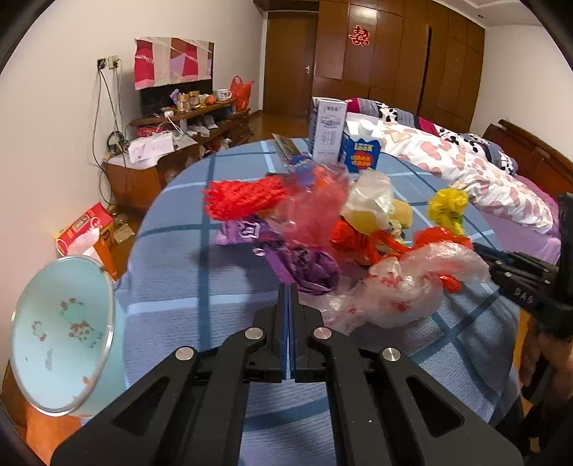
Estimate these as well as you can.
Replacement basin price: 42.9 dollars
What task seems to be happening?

Picking up or sorting plastic wrappers

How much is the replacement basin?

The replacement basin costs 42.9 dollars.

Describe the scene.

A table with a blue checked cover is piled with colorful plastic wrappers and crumpled bags, with a black gripper reaching in from the front. A pale round basin sits at the left, and wooden cabinets and patterned fabrics are in the background. Another dark mechanical device is visible at the right edge.

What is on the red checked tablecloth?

The checked tablecloth is blue, not red, and it holds a pile of wrappers and plastic bags.

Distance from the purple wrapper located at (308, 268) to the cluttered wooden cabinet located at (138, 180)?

48.6 inches

